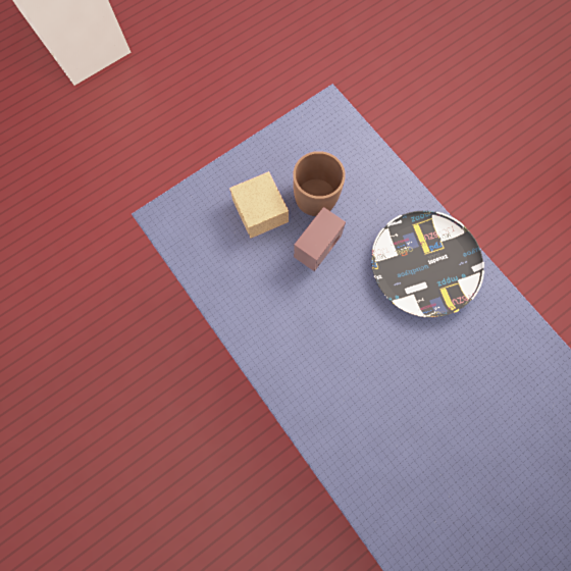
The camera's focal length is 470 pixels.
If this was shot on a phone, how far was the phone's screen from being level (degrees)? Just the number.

15

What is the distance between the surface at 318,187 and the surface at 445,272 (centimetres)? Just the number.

29

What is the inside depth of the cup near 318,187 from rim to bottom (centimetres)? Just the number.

9

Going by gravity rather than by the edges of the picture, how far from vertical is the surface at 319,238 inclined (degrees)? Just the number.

90

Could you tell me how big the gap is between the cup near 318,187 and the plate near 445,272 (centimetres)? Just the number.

10

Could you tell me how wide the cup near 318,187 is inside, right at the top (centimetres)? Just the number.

8

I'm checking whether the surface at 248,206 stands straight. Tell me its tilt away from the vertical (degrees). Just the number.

90

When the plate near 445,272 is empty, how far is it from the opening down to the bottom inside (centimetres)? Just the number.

2

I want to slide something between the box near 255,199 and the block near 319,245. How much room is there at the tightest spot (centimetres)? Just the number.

5

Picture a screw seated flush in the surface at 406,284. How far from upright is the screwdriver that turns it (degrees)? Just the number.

0

